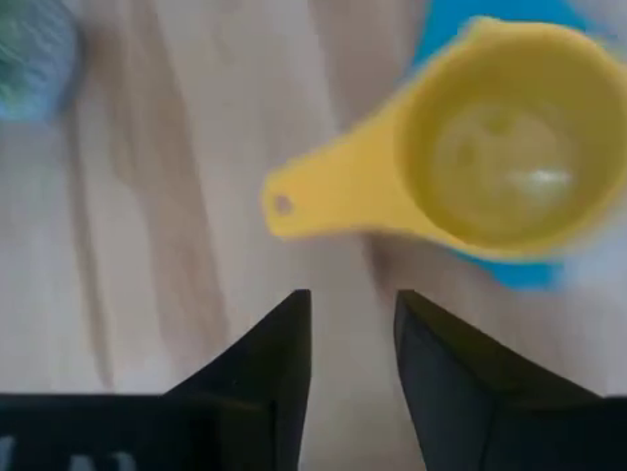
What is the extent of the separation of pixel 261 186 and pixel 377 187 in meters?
0.09

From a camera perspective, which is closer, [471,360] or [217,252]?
[471,360]

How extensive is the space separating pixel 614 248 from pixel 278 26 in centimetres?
20.1

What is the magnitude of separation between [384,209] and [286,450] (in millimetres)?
113

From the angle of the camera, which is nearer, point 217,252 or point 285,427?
point 285,427

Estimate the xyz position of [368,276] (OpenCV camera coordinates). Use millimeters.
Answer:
(28, 20, 218)

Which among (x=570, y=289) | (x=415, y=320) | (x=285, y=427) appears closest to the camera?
(x=285, y=427)

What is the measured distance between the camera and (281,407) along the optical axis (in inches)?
2.44

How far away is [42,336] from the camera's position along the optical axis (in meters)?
0.29

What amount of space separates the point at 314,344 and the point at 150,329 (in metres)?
0.11

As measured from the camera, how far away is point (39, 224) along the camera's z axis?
0.30m

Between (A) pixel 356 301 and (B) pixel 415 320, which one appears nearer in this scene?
(B) pixel 415 320

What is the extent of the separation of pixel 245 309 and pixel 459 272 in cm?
11.5

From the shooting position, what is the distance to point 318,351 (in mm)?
225

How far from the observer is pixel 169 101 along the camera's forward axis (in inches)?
10.48

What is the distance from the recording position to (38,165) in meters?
0.30

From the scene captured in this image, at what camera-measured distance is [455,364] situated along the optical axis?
68mm

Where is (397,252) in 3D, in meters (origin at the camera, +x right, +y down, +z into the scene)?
(0.041, 0.008, 0.214)

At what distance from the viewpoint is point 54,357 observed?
28.9 centimetres

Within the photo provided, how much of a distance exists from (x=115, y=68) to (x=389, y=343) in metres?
0.24

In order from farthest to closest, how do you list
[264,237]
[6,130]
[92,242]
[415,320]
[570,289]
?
[6,130] > [92,242] > [264,237] > [570,289] > [415,320]

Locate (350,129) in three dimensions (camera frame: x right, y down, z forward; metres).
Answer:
(0.019, -0.055, 0.225)

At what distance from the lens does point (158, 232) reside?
26.4 centimetres
